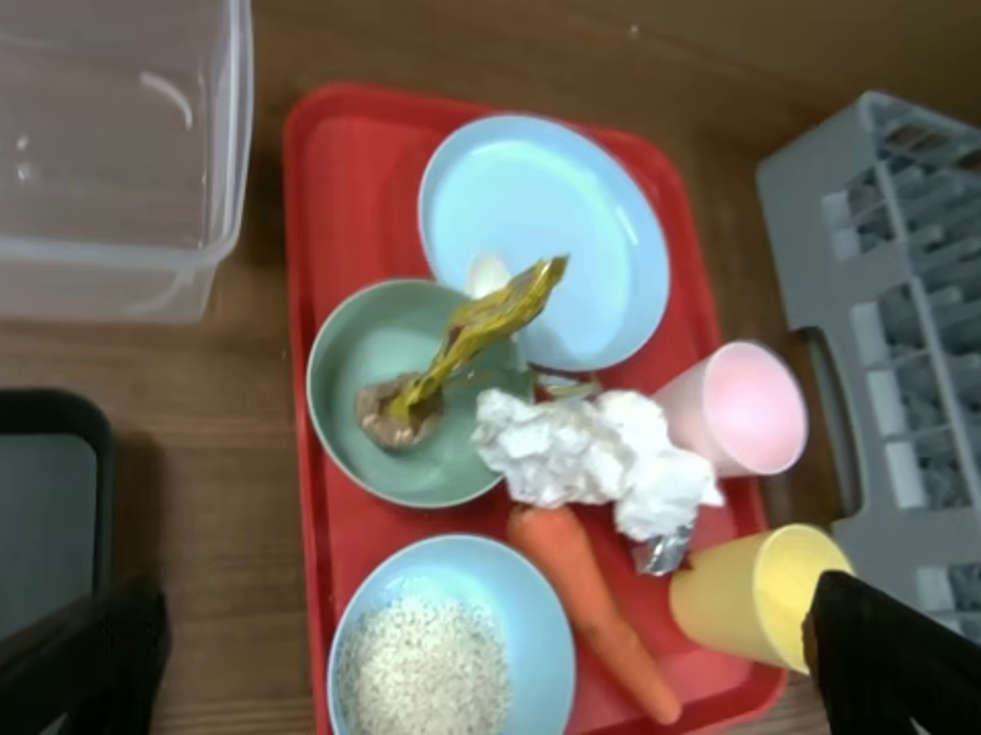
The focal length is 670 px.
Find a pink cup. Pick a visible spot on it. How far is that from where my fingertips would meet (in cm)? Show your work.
Where the fingertips would meet: at (487, 603), depth ~ 9.5 cm
Pink cup: at (734, 405), depth ~ 37.0 cm
Ahead = object depth - fingertip depth = 37.0 - 9.5 = 27.5 cm
Right of the fingertips ~ 13.5 cm
Down from the fingertips ~ -1.3 cm
Straight-line distance = sqrt(ahead**2 + right**2 + down**2) = sqrt(27.5**2 + 13.5**2 + (-1.3)**2) = 30.7 cm
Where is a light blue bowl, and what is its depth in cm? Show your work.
Pixel: (530, 197)
Opposite edges: (441, 144), (652, 331)
Span in pixels = sqrt((652 - 441)**2 + (331 - 144)**2) = 282 px
Actual span ~ 18.6 cm
Distance from the camera = focal length * actual span / span in pixels = 670 * 18.6 / 282 = 44.2 cm
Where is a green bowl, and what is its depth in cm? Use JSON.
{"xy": [381, 333], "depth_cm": 37.1}
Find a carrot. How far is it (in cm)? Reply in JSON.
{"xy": [544, 529], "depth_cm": 34.7}
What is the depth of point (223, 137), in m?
0.307
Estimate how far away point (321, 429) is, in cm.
31.7
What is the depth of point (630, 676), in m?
0.363
